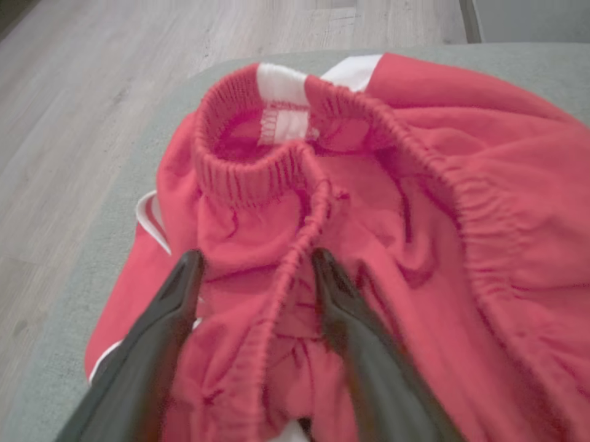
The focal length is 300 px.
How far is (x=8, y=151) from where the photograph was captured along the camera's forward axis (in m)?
0.804

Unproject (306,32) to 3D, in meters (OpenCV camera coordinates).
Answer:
(0.032, -0.567, 0.925)

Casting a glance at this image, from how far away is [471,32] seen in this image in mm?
752

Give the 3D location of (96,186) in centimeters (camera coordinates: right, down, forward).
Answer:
(-50.2, -8.8, 70.4)

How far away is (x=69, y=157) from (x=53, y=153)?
6.9cm

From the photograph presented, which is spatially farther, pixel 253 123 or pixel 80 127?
pixel 80 127

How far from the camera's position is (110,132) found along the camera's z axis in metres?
0.798

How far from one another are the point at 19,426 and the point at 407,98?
0.270 meters

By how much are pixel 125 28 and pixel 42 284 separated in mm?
1003

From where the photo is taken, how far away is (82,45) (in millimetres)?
1057

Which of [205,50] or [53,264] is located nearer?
[53,264]

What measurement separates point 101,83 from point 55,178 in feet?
1.264

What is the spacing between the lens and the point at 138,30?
3.442 ft

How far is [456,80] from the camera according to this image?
130 millimetres

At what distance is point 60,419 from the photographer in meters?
0.141

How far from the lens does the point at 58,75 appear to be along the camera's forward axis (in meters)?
0.976

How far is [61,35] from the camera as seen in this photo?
43.83 inches

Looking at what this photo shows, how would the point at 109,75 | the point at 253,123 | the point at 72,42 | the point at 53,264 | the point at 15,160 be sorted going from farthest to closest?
the point at 72,42 → the point at 109,75 → the point at 15,160 → the point at 53,264 → the point at 253,123

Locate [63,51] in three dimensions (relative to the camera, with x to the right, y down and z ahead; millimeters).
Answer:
(-888, -660, 1052)

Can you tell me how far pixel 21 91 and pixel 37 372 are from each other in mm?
1282

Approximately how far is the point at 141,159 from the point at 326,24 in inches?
35.63

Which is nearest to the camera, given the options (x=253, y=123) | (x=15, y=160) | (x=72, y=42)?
(x=253, y=123)

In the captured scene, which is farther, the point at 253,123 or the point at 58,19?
the point at 58,19
